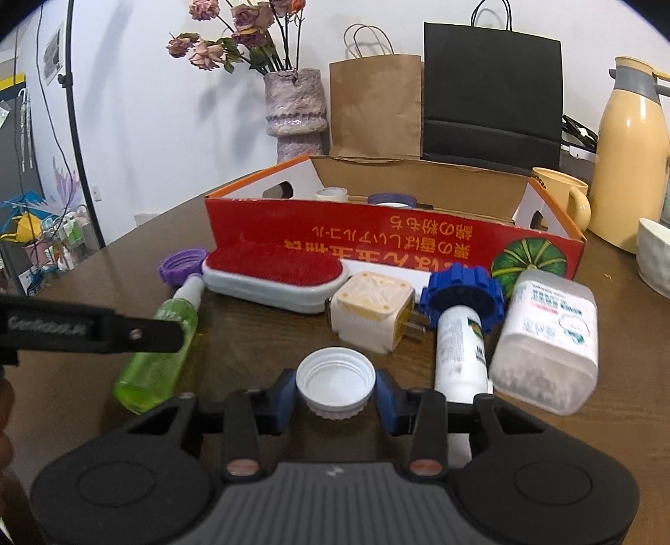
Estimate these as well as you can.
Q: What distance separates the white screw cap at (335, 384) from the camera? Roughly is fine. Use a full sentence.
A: The estimated depth of the white screw cap at (335, 384) from the camera is 13cm.
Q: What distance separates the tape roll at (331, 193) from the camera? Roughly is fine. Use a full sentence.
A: The estimated depth of the tape roll at (331, 193) from the camera is 41cm.
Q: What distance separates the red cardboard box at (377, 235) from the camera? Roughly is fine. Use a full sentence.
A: The estimated depth of the red cardboard box at (377, 235) from the camera is 23cm.
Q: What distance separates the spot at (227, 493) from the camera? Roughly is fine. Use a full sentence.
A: The estimated depth of the spot at (227, 493) from the camera is 5cm.
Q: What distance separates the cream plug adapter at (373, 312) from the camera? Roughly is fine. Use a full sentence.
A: The estimated depth of the cream plug adapter at (373, 312) from the camera is 18cm.
